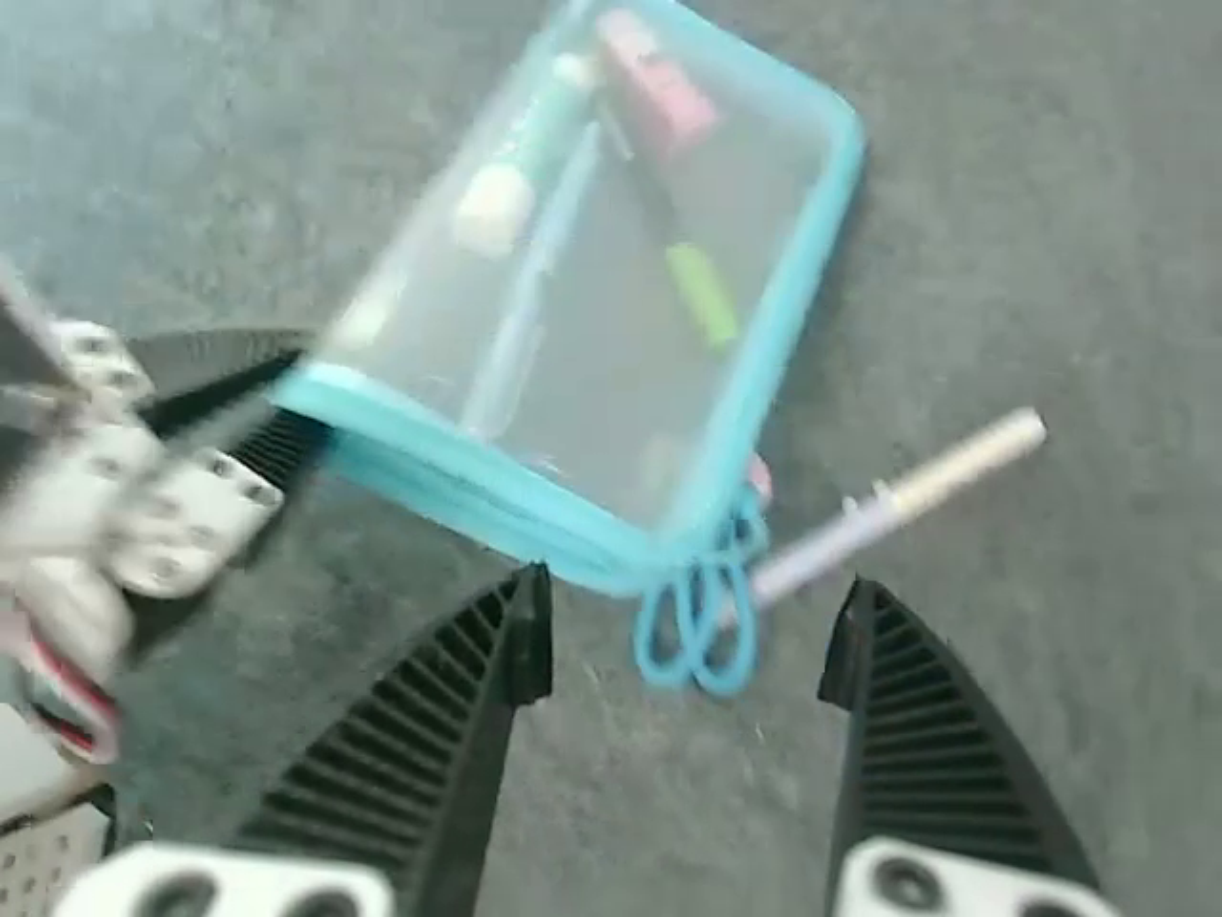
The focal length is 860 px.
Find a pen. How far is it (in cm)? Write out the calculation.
Pixel: (917, 488)
Opposite edges: (750, 588), (1040, 417)
Apparent size = sqrt((1040 - 750)**2 + (588 - 417)**2) = 337 px
Real size ~ 12.7 cm
Depth = focal length * real size / apparent size = 860 * 12.7 / 337 = 32.4 cm
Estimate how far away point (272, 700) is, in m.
0.300
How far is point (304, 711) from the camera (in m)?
0.299
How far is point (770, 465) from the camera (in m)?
0.315
